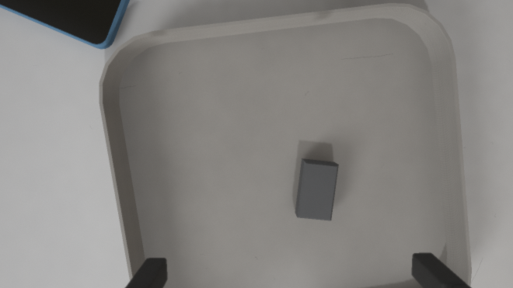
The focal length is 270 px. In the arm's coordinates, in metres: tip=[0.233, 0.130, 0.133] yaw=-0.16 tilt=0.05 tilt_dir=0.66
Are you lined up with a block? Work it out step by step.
Block: at (316, 189)
Spot straight below the gripper: (270, 187)
Offset right in the picture: about 0.033 m
Offset up in the picture: about 0.001 m
Picture right, in the arm's axes = (cos(yaw), sin(yaw)) = (cos(-0.16), sin(-0.16)) = (0.987, -0.159)
Picture up, in the arm's axes = (-sin(yaw), cos(yaw)) = (0.159, 0.987)
Move = offset right * picture right + offset up * picture up = 0.033 * (0.987, -0.159) + 0.001 * (0.159, 0.987) = (0.033, -0.004) m
Target = tip + move = (0.233, 0.130) + (0.033, -0.004) = (0.266, 0.126) m
Distance to move = sqrt(0.033^2 + (-0.004)^2) = 0.033 m
Lined up (within 0.02 m)? 0.033 >= 0.02, so no
